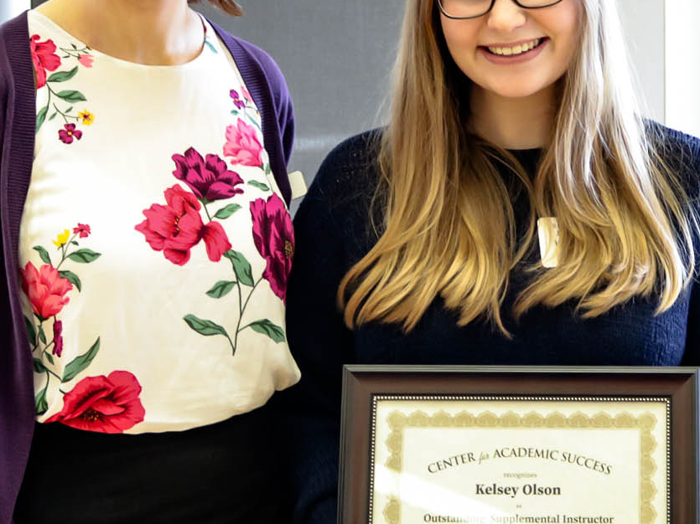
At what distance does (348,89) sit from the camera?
201 centimetres

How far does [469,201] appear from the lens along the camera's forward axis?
1.29 meters

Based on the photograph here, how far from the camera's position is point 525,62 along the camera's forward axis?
1.27 metres

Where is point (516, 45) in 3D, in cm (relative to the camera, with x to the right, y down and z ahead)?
(17, -22, 127)

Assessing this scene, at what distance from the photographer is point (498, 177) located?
1318mm

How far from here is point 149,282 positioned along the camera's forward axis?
1316 mm

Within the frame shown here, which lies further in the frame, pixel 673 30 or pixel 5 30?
pixel 673 30

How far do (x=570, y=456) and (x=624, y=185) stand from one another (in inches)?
11.9

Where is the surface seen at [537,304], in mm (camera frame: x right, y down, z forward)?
(190, 43, 1245)

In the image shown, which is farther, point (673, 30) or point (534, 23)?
point (673, 30)

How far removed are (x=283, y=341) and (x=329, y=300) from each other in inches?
3.8

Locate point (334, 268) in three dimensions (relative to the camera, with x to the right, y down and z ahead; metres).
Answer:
(-0.02, 0.01, 1.34)

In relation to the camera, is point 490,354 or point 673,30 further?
point 673,30

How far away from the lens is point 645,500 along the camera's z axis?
1155mm

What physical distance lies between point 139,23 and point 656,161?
59 centimetres

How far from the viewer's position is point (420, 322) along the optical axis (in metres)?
1.25

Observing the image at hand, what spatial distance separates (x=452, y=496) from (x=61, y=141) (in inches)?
21.8

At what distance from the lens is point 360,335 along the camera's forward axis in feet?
4.23

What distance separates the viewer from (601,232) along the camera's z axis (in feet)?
4.11

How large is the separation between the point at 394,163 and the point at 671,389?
1.27 ft

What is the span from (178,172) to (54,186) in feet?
0.43
